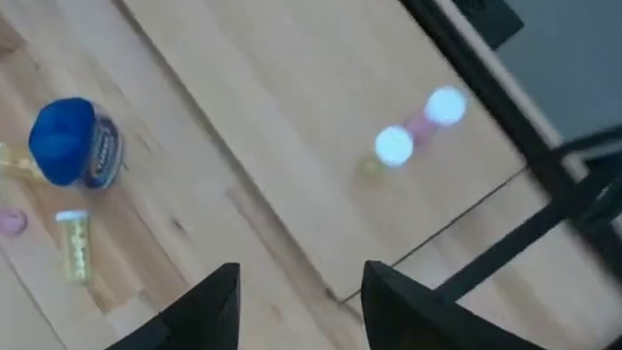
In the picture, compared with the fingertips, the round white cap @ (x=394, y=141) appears higher.
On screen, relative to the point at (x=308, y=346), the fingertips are higher.
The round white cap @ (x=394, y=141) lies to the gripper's right.
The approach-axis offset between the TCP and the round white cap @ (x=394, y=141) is 19.2 centimetres.
